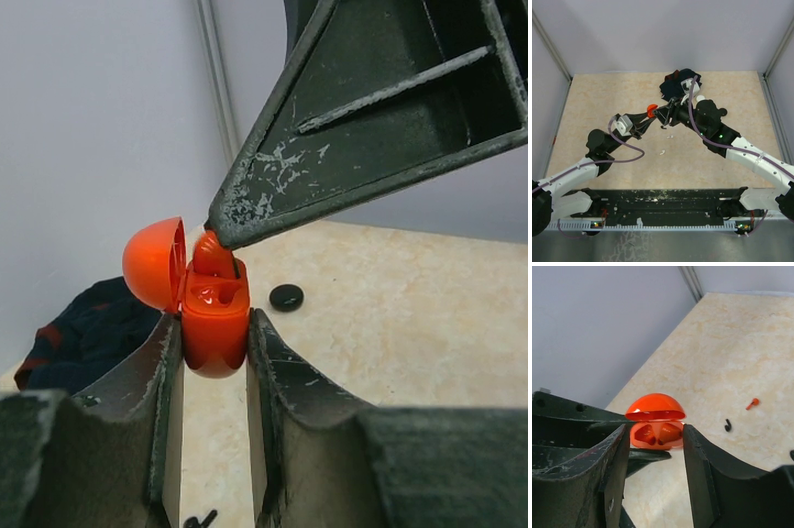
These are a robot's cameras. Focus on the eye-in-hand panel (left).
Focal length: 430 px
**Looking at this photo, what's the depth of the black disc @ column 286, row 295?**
60.9 centimeters from the camera.

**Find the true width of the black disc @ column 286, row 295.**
About 4.6 centimeters, judging by the image.

